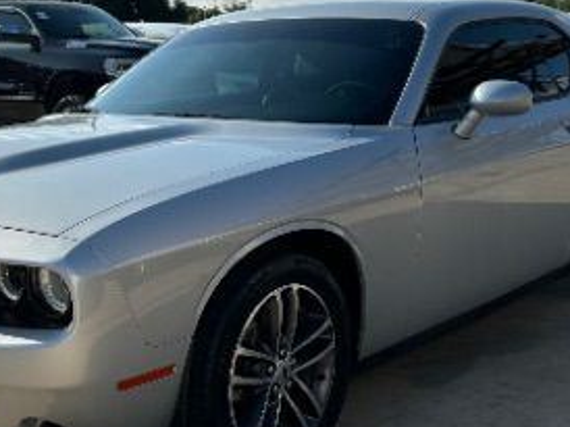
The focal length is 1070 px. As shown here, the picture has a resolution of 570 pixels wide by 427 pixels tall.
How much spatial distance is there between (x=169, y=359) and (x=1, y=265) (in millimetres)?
507

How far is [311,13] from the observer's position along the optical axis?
4445mm

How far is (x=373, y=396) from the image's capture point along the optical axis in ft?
13.6

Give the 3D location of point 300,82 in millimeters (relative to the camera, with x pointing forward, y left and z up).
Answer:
(4032, -56, 491)

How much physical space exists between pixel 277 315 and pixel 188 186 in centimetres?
51

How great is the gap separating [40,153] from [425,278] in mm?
1407

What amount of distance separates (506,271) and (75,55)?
719 centimetres

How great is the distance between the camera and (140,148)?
3.42m

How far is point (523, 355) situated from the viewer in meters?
4.67

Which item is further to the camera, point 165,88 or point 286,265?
point 165,88

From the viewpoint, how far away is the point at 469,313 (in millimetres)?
4141

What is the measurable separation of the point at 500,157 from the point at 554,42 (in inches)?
43.8

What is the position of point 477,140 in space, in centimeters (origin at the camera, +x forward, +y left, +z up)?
(404, -71, 27)

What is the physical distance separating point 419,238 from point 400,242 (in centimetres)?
12

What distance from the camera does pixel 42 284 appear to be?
8.70ft

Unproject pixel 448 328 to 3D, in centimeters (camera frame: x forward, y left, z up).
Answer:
(403, -61, -43)

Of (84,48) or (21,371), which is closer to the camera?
(21,371)

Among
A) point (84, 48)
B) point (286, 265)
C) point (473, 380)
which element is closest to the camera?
point (286, 265)

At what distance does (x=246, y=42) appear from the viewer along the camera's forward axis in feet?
14.4

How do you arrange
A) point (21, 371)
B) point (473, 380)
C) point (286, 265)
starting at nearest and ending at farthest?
point (21, 371)
point (286, 265)
point (473, 380)

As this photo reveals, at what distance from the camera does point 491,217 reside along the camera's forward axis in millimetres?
4124

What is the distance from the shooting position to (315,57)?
4.14 m

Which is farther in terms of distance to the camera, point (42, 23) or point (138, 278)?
point (42, 23)
